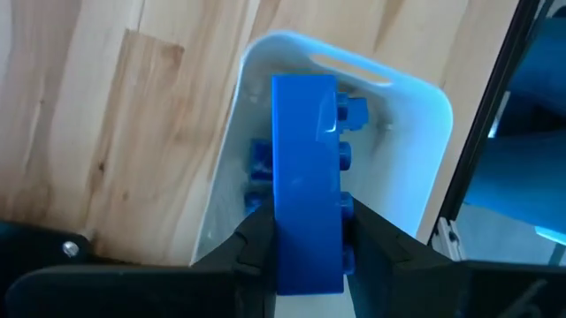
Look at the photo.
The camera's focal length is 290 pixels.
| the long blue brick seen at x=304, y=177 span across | 20 mm |
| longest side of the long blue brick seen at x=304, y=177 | 65 mm |
